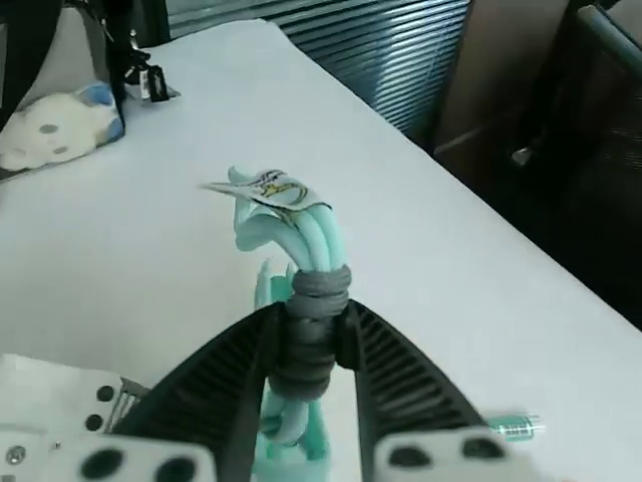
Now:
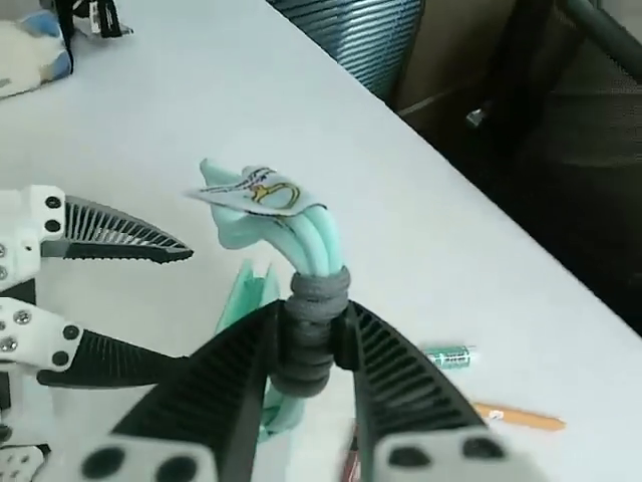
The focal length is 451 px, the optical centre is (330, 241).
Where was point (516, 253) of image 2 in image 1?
[575, 309]
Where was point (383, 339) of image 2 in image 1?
on the gripper
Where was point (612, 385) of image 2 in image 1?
out of view
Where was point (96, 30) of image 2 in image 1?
[146, 96]
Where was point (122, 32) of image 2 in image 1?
[170, 96]
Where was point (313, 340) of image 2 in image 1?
moved
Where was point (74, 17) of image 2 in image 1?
[126, 84]
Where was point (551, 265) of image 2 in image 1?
[614, 321]
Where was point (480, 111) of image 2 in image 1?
[527, 150]
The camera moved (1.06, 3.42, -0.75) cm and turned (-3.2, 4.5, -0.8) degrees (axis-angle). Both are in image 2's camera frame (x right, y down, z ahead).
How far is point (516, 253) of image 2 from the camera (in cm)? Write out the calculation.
Match in image 1: (575, 309)
Lens distortion: small
Corrected for the turn = (575, 309) rotated by (3.2, -4.5, 0.8) degrees = (529, 284)
Shift in y = 284 - 253 = 31 px
Pixels from centre = 284 - 241 = 43 px
Depth = (focal length · move down - pixels from centre · move ahead) / shift = (451 · 3.42 - 43 · (-0.75)) / 31 = (1542.42 - (-32.25)) / 31 = 1574.67 / 31 = 50.8 cm
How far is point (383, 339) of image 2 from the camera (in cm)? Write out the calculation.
Match in image 1: it moves with the camera, so can't triangulate
Estimated depth ≈ 11.8 cm
